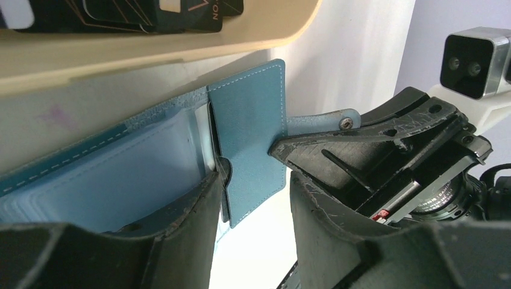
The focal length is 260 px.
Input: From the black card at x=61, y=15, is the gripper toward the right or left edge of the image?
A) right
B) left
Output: A
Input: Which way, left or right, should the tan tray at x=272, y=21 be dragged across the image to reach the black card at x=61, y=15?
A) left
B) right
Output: A
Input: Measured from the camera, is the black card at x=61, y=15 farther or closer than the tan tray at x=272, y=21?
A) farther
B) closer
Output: B
